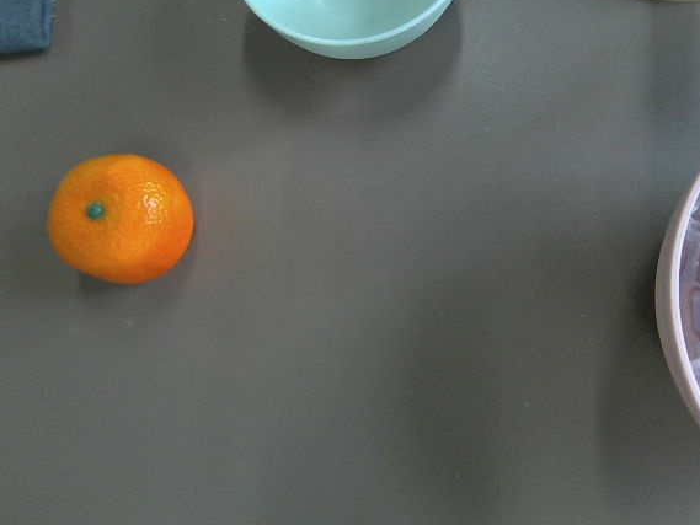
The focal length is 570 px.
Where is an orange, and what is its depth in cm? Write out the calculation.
Pixel: (121, 217)
Edge pixels: (101, 279), (142, 157)
Size in pixels = sqrt((142 - 101)^2 + (279 - 157)^2) = 129 px
Real size: about 6.7 cm
Distance from the camera = focal length * real size / size in pixels = 570 * 6.7 / 129 = 29.6 cm
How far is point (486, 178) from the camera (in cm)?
33.1
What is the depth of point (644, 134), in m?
0.327
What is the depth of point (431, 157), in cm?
33.6
